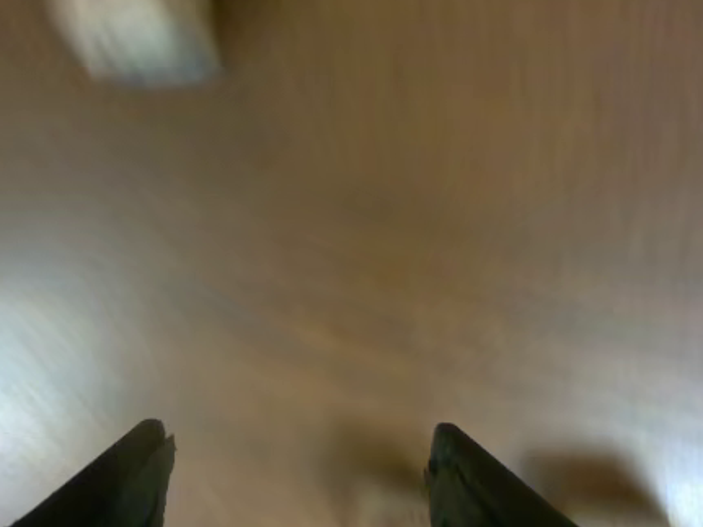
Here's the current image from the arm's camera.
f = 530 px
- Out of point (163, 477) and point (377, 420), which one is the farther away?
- Point (377, 420) is further.
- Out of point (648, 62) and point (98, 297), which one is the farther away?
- Point (98, 297) is further.
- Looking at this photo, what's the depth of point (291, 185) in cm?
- It's about 16.2 cm away.
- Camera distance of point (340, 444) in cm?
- That's 18.1 cm.
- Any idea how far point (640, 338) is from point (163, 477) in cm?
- 13.7 cm or so.
